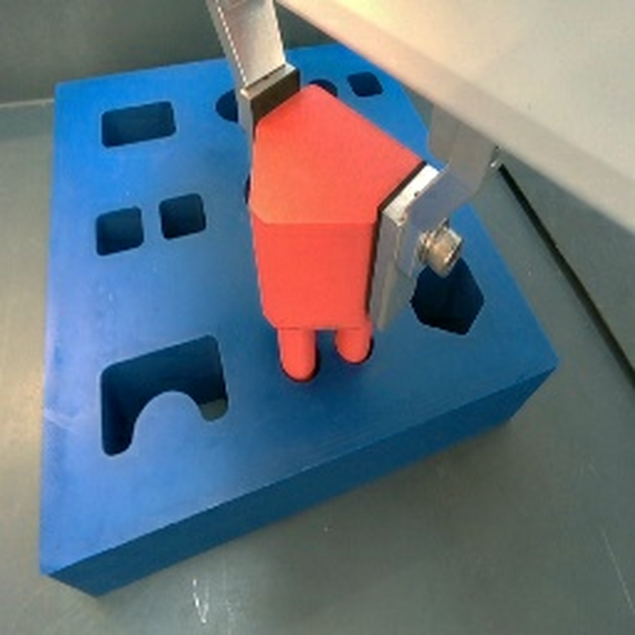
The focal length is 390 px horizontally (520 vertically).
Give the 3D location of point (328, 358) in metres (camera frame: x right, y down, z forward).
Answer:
(0.008, 0.014, 0.178)

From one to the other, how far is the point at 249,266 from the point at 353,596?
0.130 meters

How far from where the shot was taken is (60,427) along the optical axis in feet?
0.505

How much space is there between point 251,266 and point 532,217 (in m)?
0.238

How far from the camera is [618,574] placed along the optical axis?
0.195 meters

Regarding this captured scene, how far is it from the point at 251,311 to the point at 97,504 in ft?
0.282

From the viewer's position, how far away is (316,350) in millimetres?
181

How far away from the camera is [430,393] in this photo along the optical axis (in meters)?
0.175

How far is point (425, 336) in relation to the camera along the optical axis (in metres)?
0.187

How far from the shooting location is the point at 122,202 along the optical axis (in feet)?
0.687

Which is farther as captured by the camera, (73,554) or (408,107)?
(408,107)

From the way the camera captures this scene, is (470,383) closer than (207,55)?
Yes

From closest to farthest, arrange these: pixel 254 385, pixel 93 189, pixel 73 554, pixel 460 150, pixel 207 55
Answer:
pixel 460 150
pixel 73 554
pixel 254 385
pixel 93 189
pixel 207 55

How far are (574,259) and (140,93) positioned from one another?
12.34 inches

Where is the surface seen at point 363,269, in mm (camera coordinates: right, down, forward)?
(17, -12, 125)

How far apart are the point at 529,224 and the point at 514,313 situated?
13.6 cm

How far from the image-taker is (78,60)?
0.317 meters

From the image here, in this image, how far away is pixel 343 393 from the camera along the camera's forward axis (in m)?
0.171

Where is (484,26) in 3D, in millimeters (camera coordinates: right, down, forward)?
(29, -37, 65)

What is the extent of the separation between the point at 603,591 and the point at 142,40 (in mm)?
420

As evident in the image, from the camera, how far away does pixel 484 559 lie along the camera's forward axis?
193mm

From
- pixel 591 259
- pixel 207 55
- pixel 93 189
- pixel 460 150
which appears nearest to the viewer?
pixel 460 150

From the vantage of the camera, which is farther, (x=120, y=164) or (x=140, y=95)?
(x=140, y=95)
